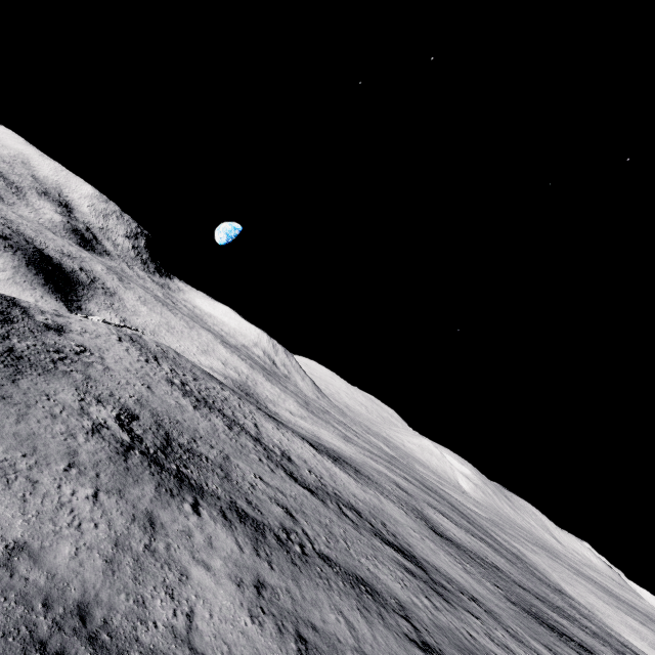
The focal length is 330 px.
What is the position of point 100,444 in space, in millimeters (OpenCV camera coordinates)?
(-10020, 5180, 14477)

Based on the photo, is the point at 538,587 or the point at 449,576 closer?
the point at 449,576

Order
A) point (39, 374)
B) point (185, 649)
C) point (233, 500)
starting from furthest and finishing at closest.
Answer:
point (39, 374) > point (233, 500) > point (185, 649)

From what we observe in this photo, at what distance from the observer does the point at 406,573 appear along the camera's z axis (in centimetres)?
2153

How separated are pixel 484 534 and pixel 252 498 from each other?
84.3 metres

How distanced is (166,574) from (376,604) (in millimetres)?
10322

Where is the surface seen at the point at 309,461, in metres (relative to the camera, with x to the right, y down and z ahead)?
(-2.08, 15.55, 38.12)

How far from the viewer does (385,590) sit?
17.1m

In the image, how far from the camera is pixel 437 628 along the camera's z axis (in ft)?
52.7

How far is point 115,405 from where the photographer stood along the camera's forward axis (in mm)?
20078

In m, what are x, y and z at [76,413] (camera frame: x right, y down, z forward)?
(-12.38, 4.26, 16.14)

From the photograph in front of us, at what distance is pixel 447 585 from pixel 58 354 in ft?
107

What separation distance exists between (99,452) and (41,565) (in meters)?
6.74

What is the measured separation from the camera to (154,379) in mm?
30688

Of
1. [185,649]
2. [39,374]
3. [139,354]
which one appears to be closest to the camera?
[185,649]

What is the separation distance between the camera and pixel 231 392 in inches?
1944

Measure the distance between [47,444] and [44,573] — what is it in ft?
20.5

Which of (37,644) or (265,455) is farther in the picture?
(265,455)

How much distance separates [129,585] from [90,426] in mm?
9718

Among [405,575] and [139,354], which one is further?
[139,354]

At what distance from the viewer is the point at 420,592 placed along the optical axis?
19734 mm

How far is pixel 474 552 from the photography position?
47.8 m

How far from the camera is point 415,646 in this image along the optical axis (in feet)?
44.0
